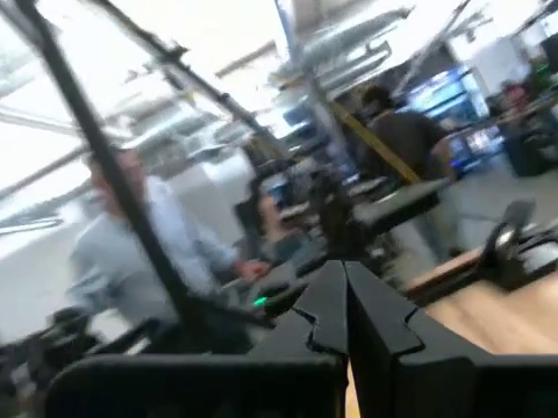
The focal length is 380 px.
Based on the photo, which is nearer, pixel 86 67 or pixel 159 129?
pixel 86 67

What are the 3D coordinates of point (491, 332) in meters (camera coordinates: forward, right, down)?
(0.540, 0.319, 0.186)

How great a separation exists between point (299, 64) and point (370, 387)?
4.97m

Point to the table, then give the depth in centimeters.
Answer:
(514, 318), 54.1 centimeters

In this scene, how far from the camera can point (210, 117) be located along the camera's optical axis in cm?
498.5

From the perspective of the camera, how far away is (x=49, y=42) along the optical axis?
765mm

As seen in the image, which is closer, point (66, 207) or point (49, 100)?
point (49, 100)

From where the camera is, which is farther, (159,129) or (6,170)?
(159,129)

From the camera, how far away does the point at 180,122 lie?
4949 mm

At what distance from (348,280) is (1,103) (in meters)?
4.20

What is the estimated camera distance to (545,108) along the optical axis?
4347 millimetres

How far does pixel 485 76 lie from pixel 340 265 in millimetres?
5592

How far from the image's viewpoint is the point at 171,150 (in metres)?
4.96

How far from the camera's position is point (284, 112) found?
15.992 ft

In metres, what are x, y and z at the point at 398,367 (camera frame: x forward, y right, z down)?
(0.060, 0.019, 0.026)

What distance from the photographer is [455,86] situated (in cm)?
494.0

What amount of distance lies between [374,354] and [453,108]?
5.64 metres

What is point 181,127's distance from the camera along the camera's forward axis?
16.252 feet
